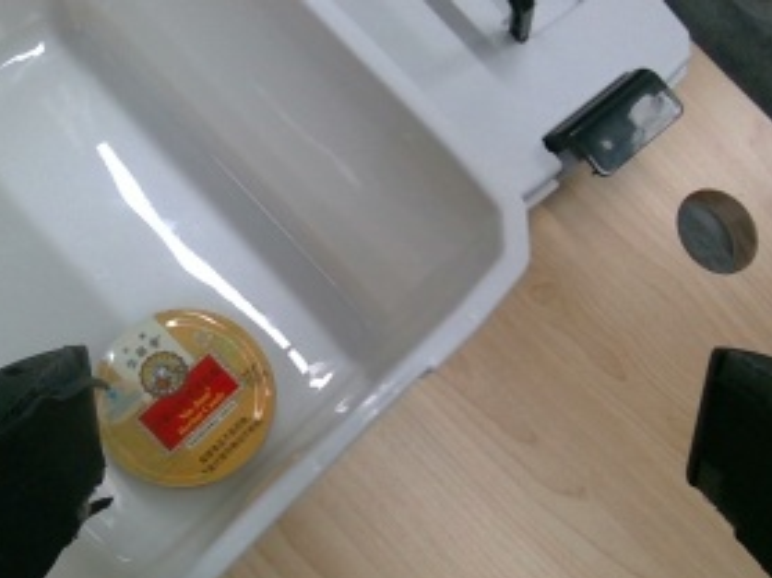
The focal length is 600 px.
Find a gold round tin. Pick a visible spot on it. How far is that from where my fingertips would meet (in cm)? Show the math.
Where the fingertips would meet: at (392, 366), depth ≈ 11.2 cm
Gold round tin: at (189, 396), depth ≈ 23.3 cm
Ahead = object depth - fingertip depth = 23.3 - 11.2 = 12.1 cm
Right of the fingertips ≈ -6.9 cm
Down from the fingertips ≈ 1.9 cm
Straight-line distance = sqrt(ahead^2 + right^2 + down^2) = sqrt(12.1^2 + (-6.9)^2 + 1.9^2) = 14.1 cm
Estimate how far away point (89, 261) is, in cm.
26.3
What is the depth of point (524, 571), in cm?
26.6
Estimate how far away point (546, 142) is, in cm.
28.1
